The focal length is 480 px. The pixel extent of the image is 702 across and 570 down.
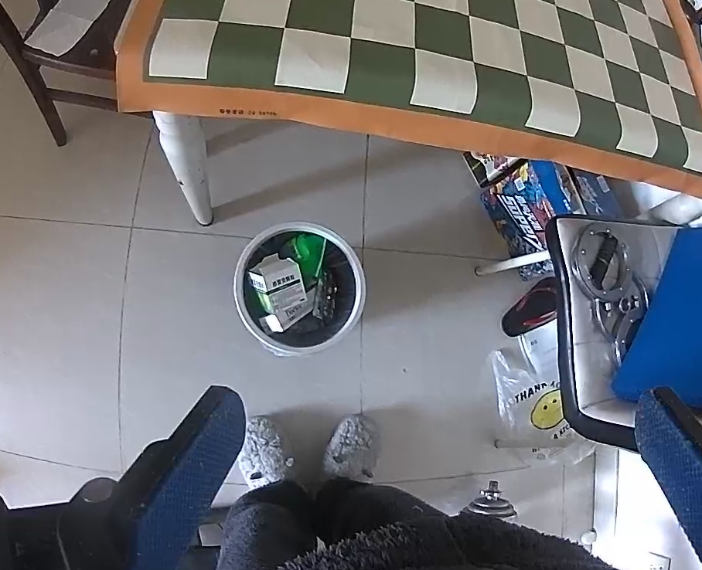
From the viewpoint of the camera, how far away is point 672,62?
600mm

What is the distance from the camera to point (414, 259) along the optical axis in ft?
3.972

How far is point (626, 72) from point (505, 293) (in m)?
0.772

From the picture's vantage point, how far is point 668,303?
0.782 meters

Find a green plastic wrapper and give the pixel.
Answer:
(307,247)

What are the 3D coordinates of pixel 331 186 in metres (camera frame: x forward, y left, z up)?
(1.197, 0.054, 0.251)

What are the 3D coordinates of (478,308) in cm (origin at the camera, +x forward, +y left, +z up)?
(122.5, -33.7, -6.5)

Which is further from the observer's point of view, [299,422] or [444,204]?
[444,204]

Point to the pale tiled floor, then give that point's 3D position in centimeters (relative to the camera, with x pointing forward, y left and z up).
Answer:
(32, 267), at (100.5, 82.2, 2.8)

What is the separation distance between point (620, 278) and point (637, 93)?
39.8 cm

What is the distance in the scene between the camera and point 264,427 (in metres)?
1.016

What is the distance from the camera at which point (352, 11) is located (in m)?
0.468

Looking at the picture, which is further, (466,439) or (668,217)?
(466,439)

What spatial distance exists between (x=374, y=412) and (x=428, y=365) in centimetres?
18.4

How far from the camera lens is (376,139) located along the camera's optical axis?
1246 millimetres

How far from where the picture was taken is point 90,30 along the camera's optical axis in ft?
2.350

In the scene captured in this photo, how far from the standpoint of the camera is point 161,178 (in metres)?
1.111

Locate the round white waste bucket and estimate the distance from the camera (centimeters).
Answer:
(299, 289), 85.5 centimeters

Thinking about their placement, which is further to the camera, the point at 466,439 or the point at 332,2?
the point at 466,439

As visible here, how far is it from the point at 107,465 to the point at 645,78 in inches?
52.95
